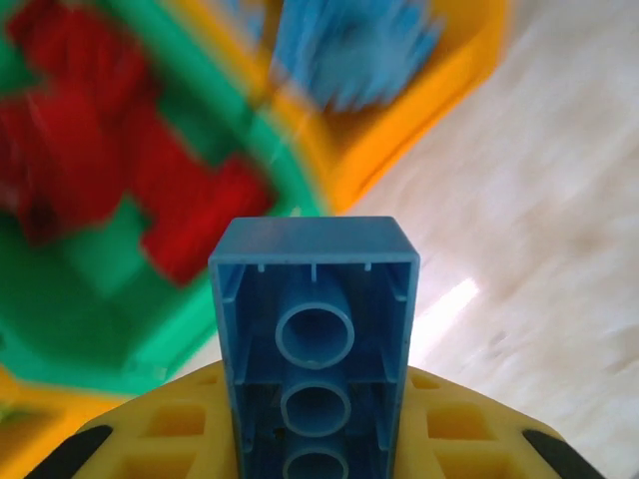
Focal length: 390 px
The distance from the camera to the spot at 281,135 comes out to 13.9cm.
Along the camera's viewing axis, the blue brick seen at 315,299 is 6.3cm out.
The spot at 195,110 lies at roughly 20.4cm from the camera.
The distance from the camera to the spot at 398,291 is 6.3cm.
